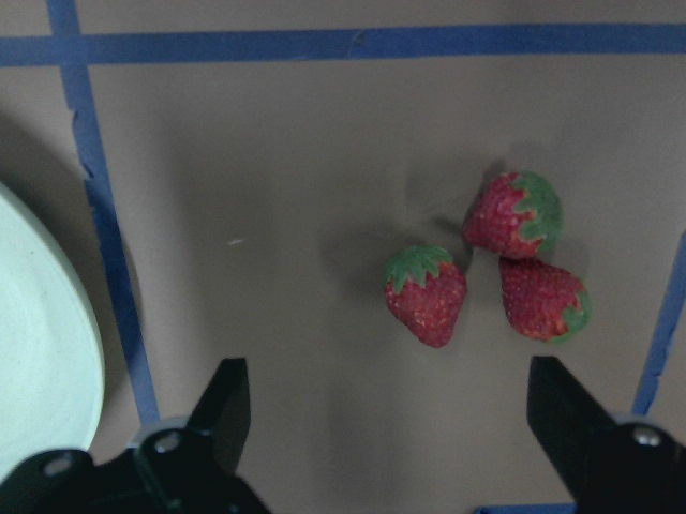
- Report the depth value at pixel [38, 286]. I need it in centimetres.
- Around 19.6 cm
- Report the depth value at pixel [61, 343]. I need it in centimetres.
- Around 20.6 cm
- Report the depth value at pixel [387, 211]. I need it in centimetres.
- Around 19.9 cm
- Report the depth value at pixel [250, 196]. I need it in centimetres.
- Around 19.4 cm
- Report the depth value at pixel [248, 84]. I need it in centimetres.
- Around 17.8 cm
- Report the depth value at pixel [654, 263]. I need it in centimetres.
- Around 21.2 cm
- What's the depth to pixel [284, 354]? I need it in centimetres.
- Around 22.6 cm
